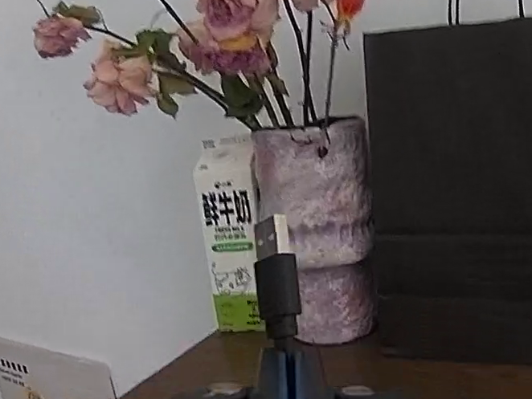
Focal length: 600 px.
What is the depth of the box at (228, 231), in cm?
72.7
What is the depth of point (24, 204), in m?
1.046
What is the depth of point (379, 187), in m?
0.584
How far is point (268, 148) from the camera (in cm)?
61.9
